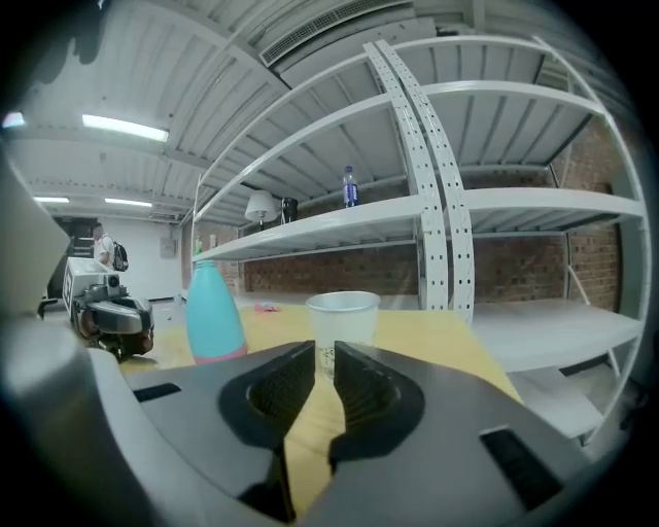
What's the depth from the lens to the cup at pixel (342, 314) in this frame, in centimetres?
The depth is 12.7 centimetres.

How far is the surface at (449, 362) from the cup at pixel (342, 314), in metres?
Approximately 0.158 metres.

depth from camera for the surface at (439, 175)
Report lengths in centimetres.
Estimated at 33.1 centimetres.

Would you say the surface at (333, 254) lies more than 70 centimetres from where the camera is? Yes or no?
Yes

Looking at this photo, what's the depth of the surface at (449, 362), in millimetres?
About 142 millimetres.

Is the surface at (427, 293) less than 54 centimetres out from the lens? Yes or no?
Yes

